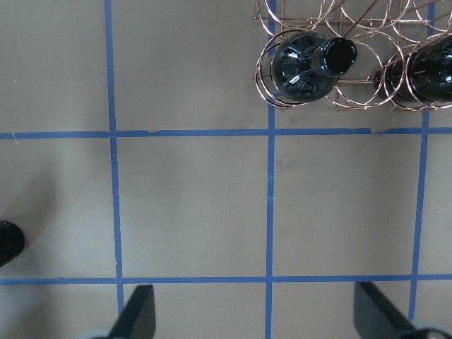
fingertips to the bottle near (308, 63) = 0.230 metres.
